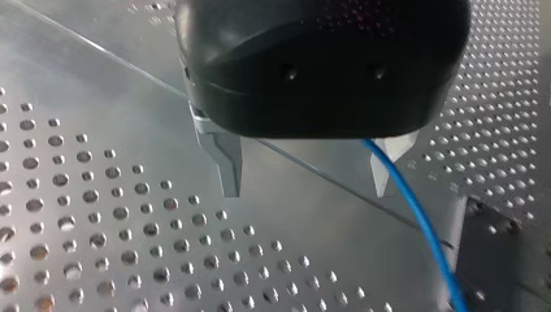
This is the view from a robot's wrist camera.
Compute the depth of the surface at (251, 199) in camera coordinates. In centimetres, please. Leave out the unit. 26.1
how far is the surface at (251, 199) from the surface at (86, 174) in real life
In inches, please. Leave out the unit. 4.0
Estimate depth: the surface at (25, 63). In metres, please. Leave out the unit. 0.264
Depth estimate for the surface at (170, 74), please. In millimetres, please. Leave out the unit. 296
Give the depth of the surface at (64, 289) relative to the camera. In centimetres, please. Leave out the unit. 20.2
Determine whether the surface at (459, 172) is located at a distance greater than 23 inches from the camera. No.
